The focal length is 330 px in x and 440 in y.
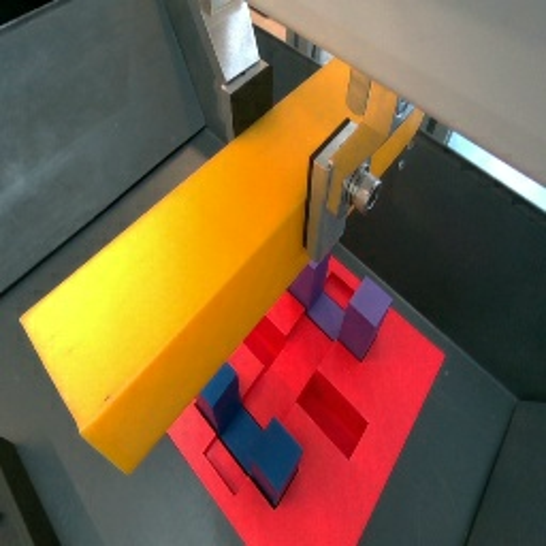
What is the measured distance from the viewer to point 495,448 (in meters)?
0.355

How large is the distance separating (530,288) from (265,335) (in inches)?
10.47

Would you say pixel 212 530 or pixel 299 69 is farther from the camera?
pixel 299 69

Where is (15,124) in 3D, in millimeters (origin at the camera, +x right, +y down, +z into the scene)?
(-331, -146, 434)

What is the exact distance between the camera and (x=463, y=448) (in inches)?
13.97

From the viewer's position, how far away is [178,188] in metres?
0.118

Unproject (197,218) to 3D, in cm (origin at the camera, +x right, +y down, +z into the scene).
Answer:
(-2.3, -1.4, 11.2)

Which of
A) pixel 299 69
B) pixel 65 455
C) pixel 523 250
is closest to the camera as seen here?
pixel 523 250

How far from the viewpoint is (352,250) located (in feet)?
1.511

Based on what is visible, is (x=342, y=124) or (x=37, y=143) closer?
(x=342, y=124)

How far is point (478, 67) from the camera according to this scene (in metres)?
0.052

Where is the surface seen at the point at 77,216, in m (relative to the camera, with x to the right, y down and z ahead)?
(-0.270, -0.060, 0.472)

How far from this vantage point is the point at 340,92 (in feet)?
0.487

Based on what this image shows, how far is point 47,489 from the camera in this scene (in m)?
0.336

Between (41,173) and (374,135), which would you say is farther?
(41,173)

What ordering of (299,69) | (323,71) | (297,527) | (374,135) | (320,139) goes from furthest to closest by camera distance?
(299,69) → (297,527) → (323,71) → (320,139) → (374,135)

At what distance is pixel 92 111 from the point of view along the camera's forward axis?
0.480m

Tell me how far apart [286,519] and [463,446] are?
0.211 m

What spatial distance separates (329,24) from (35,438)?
0.427 meters

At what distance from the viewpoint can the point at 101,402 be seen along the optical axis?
8.3 cm

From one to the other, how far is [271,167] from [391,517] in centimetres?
31.7

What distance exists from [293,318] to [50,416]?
282 millimetres

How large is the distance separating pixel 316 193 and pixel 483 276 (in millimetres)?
312
